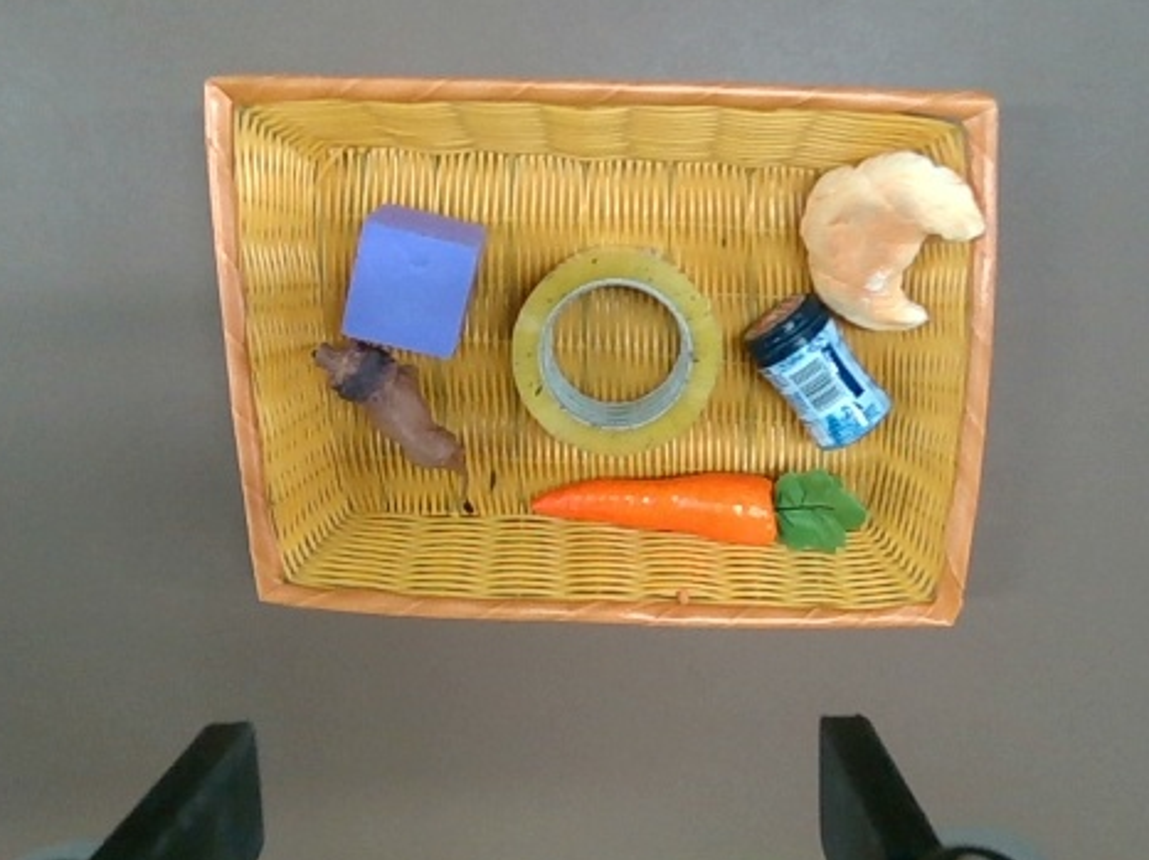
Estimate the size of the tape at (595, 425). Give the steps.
Actual span ≈ 11.2 cm
Endpoints: (514, 351), (723, 351)
Span in pixels = 723 − 514 = 209 px
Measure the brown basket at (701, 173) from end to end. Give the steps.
Actual span ≈ 39.5 cm
Endpoints: (228, 342), (987, 362)
Span in pixels = √((987 − 228)² + (362 − 342)²) = 759 px
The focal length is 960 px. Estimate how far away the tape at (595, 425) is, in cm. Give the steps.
Depth = focal length × actual span ÷ span in pixels = 960 × 11.2 ÷ 209 = 51.4 cm
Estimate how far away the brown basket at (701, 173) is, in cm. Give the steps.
Depth = focal length × actual span ÷ span in pixels = 960 × 39.5 ÷ 759 = 50.0 cm
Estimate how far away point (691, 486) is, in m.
0.556
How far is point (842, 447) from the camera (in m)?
0.526
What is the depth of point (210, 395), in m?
0.570
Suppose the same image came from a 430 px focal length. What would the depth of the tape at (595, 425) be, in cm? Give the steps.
Depth = focal length × actual span ÷ span in pixels = 430 × 11.2 ÷ 209 = 23.0 cm
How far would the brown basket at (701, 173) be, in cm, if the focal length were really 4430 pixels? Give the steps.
Depth = focal length × actual span ÷ span in pixels = 4430 × 39.5 ÷ 759 = 230.5 cm
